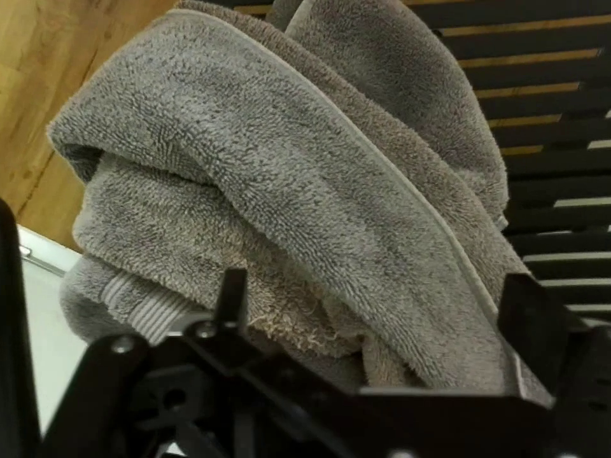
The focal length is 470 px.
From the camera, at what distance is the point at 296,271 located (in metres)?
0.249

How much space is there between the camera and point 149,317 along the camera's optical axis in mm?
270

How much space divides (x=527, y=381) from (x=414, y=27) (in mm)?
240

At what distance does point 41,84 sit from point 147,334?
702mm

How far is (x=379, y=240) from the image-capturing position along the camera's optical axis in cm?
23.2

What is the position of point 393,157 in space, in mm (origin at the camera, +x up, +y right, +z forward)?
(39, 48, 257)

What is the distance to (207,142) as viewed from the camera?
8.87 inches

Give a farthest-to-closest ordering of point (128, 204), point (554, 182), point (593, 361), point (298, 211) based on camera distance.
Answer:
point (554, 182) → point (128, 204) → point (298, 211) → point (593, 361)

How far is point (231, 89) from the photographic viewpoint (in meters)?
0.242

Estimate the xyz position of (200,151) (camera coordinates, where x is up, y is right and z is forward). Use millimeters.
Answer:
(38, -51, 227)

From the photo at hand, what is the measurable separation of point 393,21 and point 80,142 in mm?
218

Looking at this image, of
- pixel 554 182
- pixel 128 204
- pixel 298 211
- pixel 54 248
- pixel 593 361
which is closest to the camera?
pixel 593 361

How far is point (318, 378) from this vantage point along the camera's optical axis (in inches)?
3.59

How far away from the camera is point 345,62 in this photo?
0.320 metres

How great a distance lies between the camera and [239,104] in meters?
0.239

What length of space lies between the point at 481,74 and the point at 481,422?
37.2 cm

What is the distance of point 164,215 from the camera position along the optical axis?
0.832 feet

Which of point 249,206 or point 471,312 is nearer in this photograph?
point 249,206

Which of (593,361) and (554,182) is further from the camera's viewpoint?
(554,182)

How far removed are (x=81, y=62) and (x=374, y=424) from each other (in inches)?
34.62

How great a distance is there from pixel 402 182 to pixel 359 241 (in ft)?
0.142

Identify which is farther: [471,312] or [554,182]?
[554,182]

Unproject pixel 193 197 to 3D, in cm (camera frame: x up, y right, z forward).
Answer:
(1.7, -5.9, 24.5)
